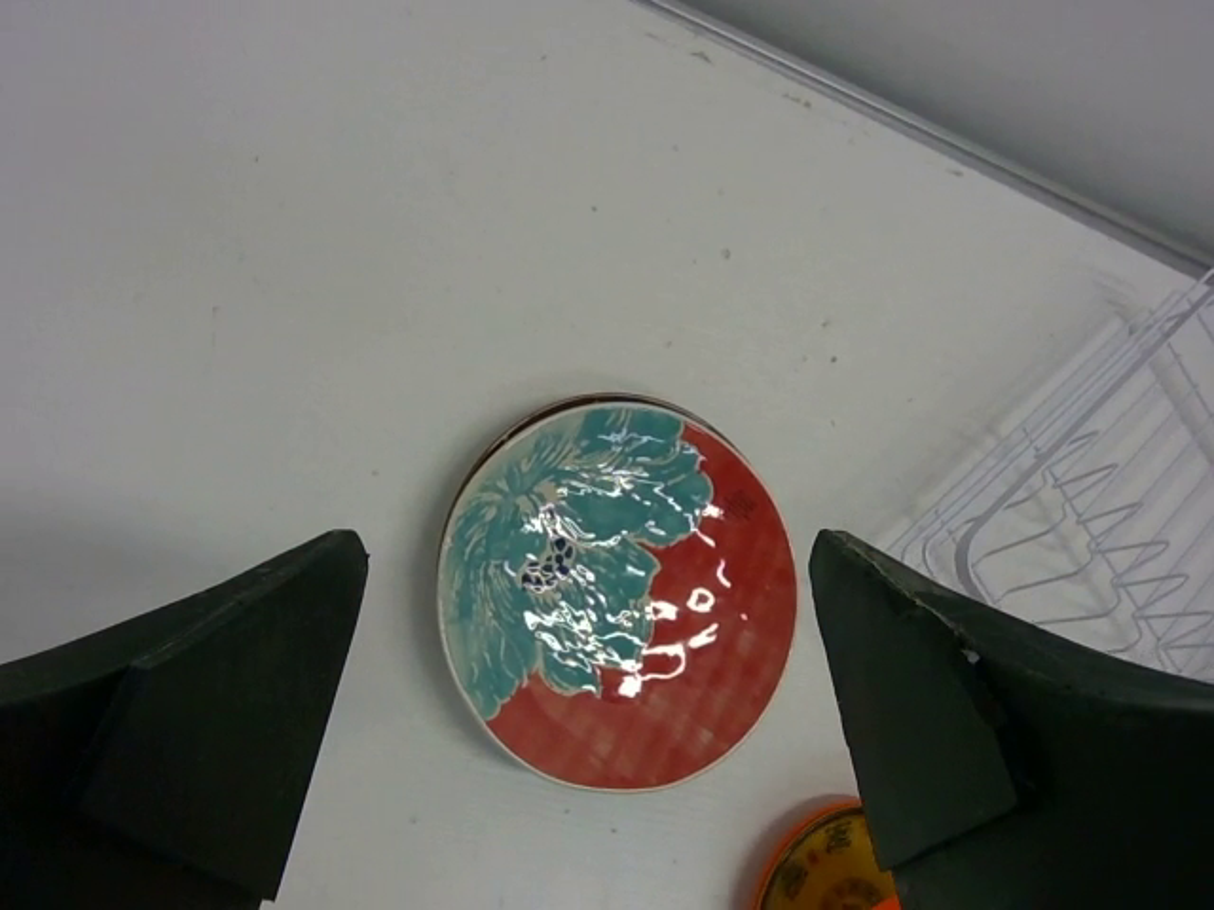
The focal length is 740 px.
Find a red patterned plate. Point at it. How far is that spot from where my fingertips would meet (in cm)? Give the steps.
Where the fingertips would meet: at (582, 546), depth ≈ 14.9 cm
Red patterned plate: at (617, 577), depth ≈ 42.9 cm
Forward = object depth − fingertip depth = 42.9 − 14.9 = 28.0 cm
Right of the fingertips ≈ 0.9 cm
Down from the fingertips ≈ 4.8 cm
Total distance = √(forward² + right² + down²) = √(28.0² + 0.9² + 4.8²) = 28.4 cm
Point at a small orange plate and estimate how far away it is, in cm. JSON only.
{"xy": [824, 871], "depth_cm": 45.4}
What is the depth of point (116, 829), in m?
0.076
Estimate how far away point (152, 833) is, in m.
0.082
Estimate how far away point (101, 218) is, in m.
0.388
